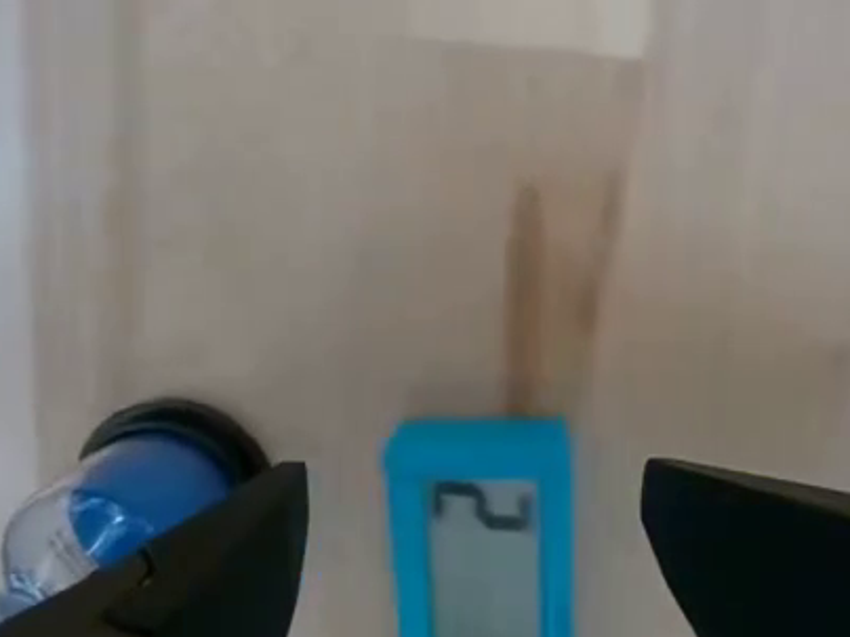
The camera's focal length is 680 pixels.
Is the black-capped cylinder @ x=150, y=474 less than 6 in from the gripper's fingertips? Yes.
